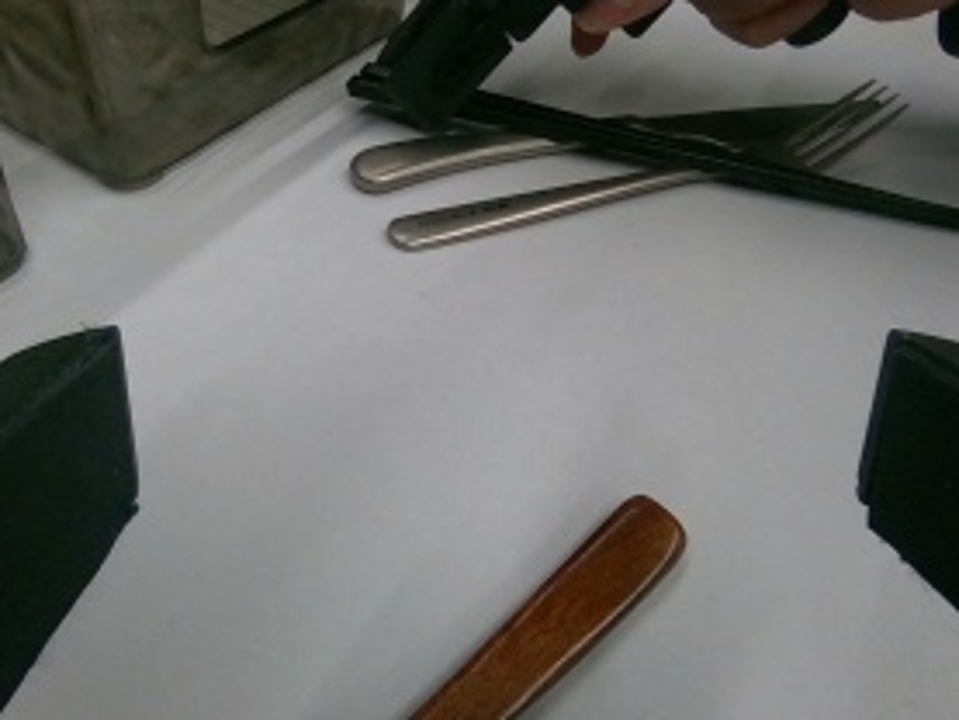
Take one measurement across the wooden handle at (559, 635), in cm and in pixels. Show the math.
Real span ≈ 1.4 cm
Edge pixels: (526, 603), (580, 656)
Apparent span = √((580 - 526)² + (656 - 603)²) = 76 px
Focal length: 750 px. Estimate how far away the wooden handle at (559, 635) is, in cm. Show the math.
Distance = focal length · real span / apparent span = 750 · 1.4 / 76 = 13.8 cm
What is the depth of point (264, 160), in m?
0.244
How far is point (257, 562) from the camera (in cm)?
15.1
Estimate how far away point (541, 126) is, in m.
0.260
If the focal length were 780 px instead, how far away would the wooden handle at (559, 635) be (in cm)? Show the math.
Distance = focal length · real span / apparent span = 780 · 1.4 / 76 = 14.4 cm
